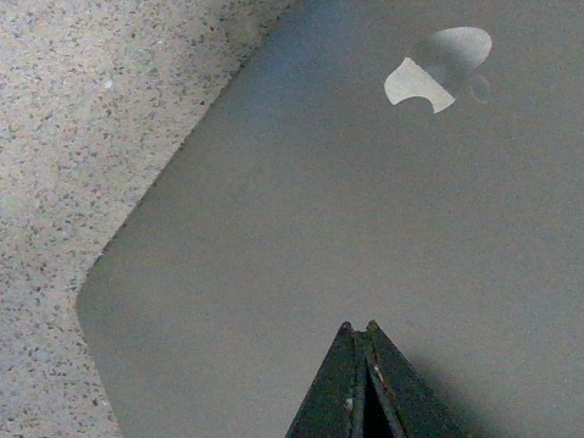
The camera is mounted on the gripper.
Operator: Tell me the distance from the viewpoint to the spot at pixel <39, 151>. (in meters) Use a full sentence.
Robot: The spot at pixel <39, 151> appears at a camera distance of 0.243 m.
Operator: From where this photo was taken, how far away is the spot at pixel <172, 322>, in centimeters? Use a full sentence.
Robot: From the lens, the spot at pixel <172, 322> is about 21.2 cm away.
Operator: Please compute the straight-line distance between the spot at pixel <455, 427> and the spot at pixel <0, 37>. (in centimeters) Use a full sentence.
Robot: Taking depth into account, the spot at pixel <455, 427> and the spot at pixel <0, 37> are 28.6 cm apart.
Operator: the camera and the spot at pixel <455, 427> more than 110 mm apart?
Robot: no
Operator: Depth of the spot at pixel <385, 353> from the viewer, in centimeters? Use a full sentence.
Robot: The distance between the lens and the spot at pixel <385, 353> is 8.6 cm.
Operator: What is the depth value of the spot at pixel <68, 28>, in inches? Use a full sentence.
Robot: In camera coordinates, the spot at pixel <68, 28> has a depth of 9.9 in.
